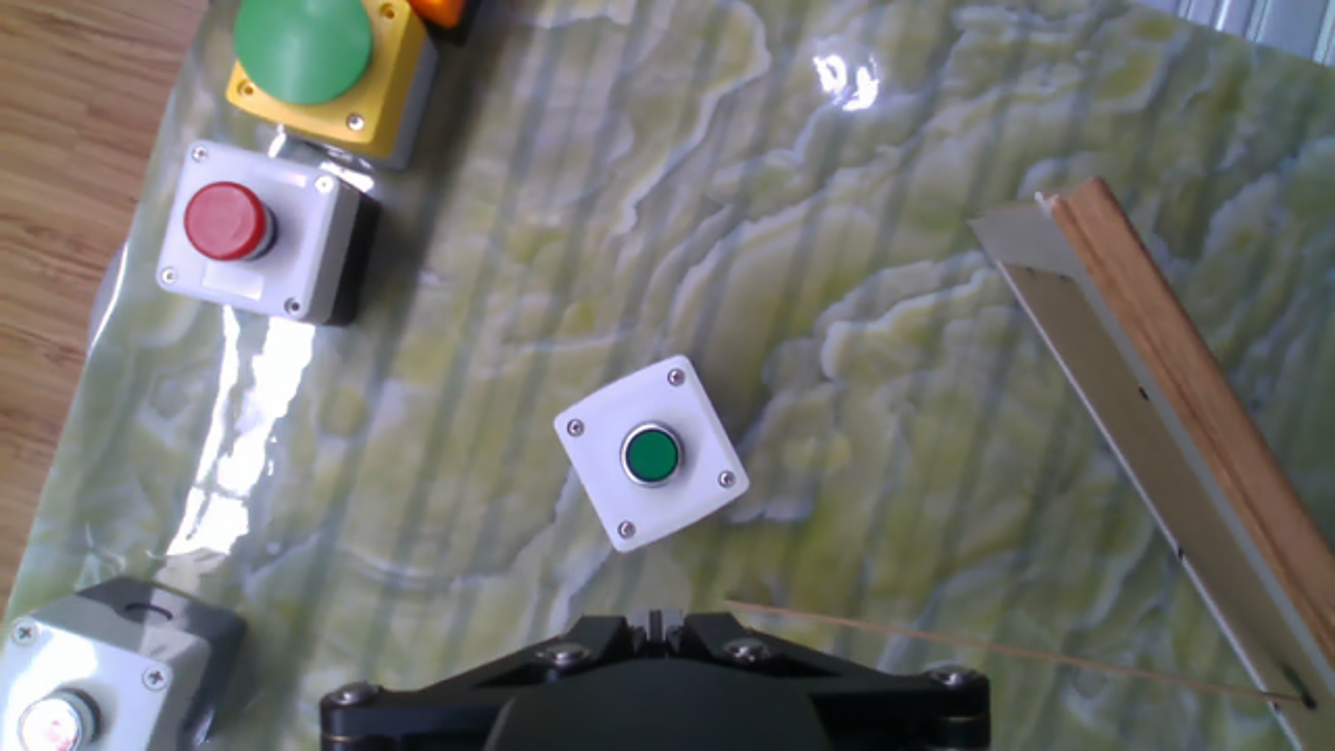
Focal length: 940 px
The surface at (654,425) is 8.4 cm above the table.
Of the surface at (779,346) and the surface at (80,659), the surface at (80,659) is higher.
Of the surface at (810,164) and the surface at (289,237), the surface at (289,237) is higher.
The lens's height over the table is 50.5 cm.
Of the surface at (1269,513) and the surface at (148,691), the surface at (148,691) is lower.
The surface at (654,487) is 7.5 cm above the table.
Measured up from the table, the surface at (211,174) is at 6.7 cm.
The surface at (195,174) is 6.7 cm above the table.
